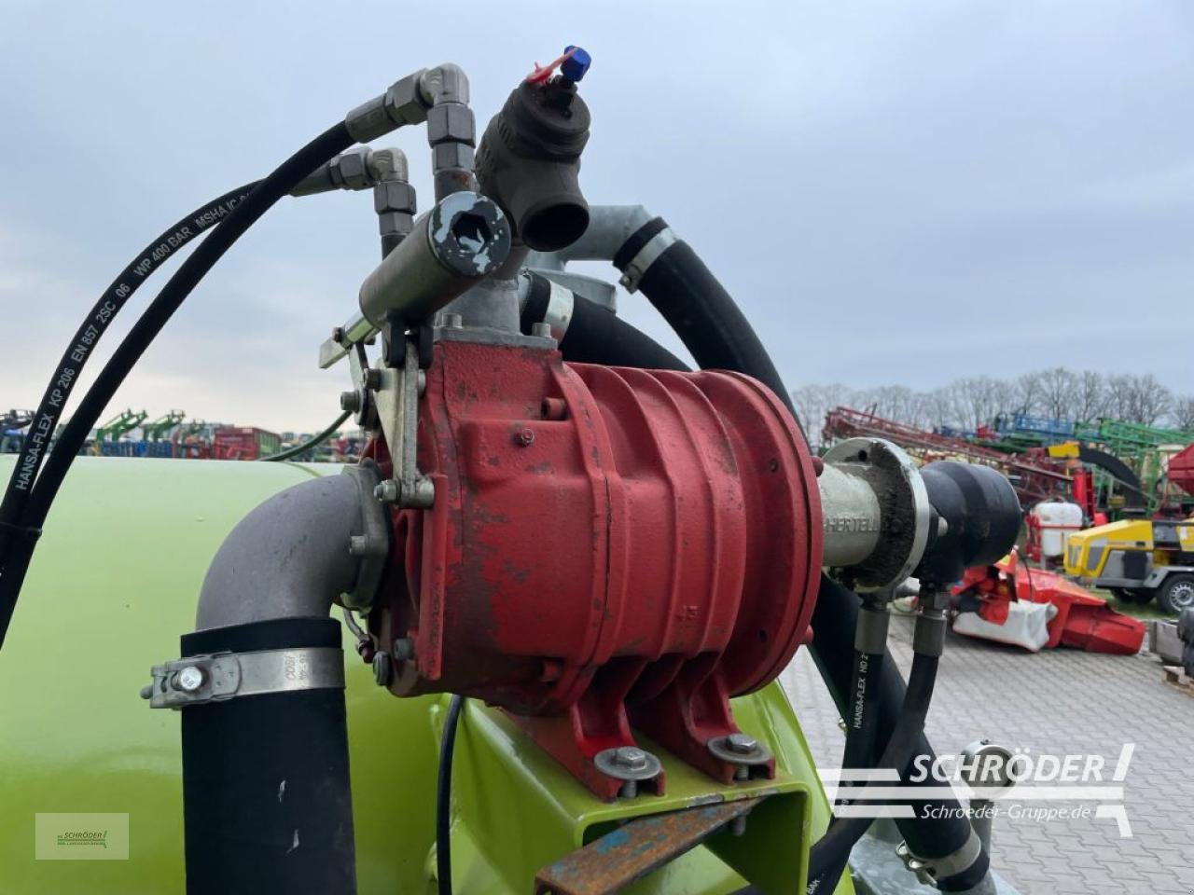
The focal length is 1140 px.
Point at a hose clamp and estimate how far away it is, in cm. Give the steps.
Location: (243, 676)
Endpoints: (141, 690), (341, 664)
Size in the image = √((341 − 141)² + (690 − 664)²) = 202 px
Real size ≈ 14.1 cm
Distance = focal length × real size ÷ size in the image = 1140 × 14.1 ÷ 202 = 79.6 cm
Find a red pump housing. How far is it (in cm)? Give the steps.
Location: (603, 552)
Endpoints: (374, 451), (811, 612)
Size in the image = √((811 − 374)² + (612 − 451)²) = 466 px
Real size ≈ 34.8 cm
Distance = focal length × real size ÷ size in the image = 1140 × 34.8 ÷ 466 = 85.1 cm
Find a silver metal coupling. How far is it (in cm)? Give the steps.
Location: (437, 259)
Endpoints: (366, 318), (500, 209)
Size in the image = √((500 − 366)² + (318 − 209)²) = 173 px
Real size ≈ 11.5 cm
Distance = focal length × real size ÷ size in the image = 1140 × 11.5 ÷ 173 = 75.8 cm
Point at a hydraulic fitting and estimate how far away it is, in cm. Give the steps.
Location: (538, 164)
Endpoints: (536, 85), (538, 250)
Size in the image = √((538 − 536)² + (250 − 85)²) = 165 px
Real size ≈ 12.3 cm
Distance = focal length × real size ÷ size in the image = 1140 × 12.3 ÷ 165 = 85.0 cm
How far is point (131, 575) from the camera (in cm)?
117.3
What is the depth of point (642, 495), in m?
0.833
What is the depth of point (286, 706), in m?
0.792
